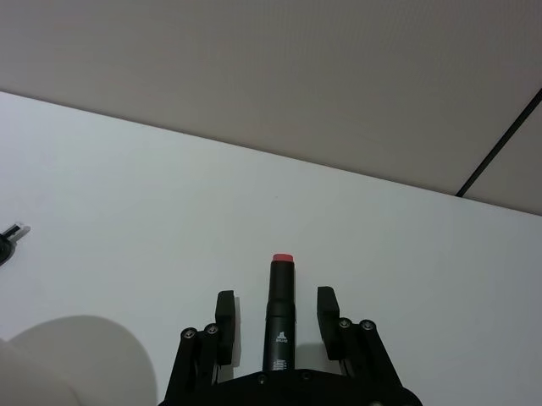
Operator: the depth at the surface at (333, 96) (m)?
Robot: Looks like 0.200 meters.
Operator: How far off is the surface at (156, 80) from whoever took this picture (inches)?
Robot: Close to 9.1 inches.
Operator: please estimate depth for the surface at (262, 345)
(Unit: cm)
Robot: Somewhere near 18.5 centimeters.
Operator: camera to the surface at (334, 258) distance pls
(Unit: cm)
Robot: Roughly 21.2 centimeters from the viewpoint.
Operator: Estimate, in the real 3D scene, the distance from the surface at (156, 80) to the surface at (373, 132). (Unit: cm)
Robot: The distance is about 15.2 centimeters.
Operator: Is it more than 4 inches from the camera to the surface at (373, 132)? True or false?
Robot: true
